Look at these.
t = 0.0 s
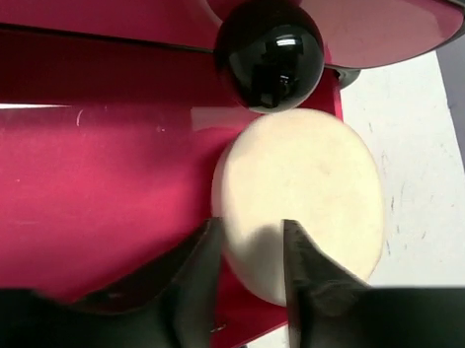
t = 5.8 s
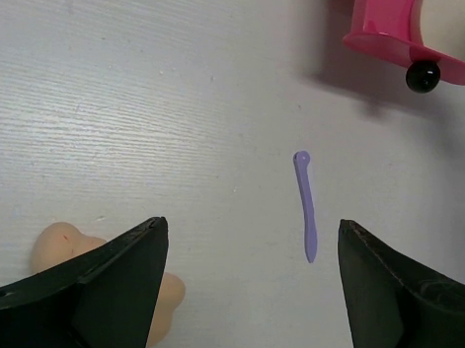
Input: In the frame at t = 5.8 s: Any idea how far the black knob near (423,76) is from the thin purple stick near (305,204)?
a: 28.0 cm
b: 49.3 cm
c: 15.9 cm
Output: c
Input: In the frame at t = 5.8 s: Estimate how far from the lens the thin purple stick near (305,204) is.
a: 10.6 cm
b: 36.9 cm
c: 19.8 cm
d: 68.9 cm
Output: b
